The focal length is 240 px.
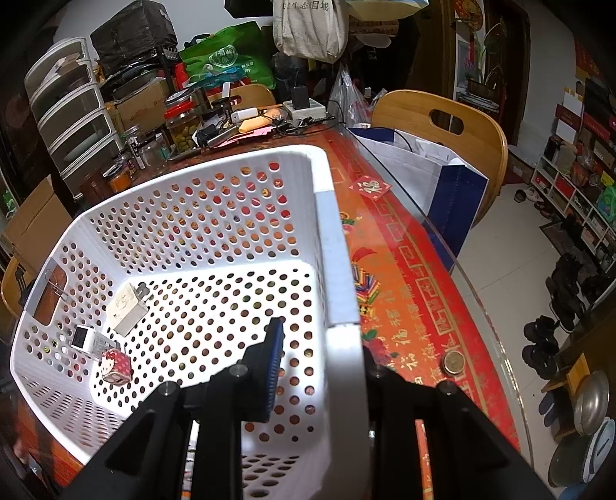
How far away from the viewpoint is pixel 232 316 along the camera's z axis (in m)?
0.209

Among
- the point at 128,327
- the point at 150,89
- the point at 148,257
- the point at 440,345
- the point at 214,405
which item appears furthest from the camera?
the point at 150,89

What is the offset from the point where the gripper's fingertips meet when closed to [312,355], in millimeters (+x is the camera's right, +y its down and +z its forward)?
(5, 38, 53)

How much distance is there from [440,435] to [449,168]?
47.1cm

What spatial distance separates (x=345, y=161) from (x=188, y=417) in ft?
1.404

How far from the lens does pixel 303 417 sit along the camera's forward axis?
0.484ft

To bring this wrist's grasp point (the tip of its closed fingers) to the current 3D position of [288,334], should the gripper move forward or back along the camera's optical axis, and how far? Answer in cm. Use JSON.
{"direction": "forward", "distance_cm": 6.4}

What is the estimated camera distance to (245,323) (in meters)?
0.203

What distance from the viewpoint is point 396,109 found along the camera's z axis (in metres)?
0.506

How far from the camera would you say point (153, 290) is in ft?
0.801

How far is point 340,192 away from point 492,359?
0.291 m

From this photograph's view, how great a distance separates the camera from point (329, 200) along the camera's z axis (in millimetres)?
110

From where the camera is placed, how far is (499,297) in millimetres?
955

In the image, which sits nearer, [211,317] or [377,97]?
[211,317]

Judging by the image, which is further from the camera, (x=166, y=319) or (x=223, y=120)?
(x=223, y=120)

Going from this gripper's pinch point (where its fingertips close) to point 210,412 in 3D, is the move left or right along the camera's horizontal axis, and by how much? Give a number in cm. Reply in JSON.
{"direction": "left", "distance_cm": 3.0}

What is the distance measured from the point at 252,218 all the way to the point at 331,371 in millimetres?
170

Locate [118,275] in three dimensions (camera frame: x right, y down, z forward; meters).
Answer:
(-0.257, 0.017, 0.251)

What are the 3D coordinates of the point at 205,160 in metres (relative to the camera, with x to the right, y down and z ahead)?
(-0.244, -0.254, 0.505)

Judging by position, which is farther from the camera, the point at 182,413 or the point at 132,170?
the point at 132,170

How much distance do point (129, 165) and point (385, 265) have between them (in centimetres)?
70.6

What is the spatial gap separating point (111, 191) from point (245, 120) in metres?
0.420

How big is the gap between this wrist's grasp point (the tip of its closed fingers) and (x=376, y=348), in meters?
0.092

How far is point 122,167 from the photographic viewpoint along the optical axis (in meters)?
0.475

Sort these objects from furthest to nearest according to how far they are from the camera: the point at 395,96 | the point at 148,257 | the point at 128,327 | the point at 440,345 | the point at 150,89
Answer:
the point at 150,89 → the point at 395,96 → the point at 148,257 → the point at 128,327 → the point at 440,345

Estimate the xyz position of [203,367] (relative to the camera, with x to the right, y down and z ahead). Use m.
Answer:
(-0.090, 0.092, 0.182)

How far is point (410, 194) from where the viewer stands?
18.13 inches
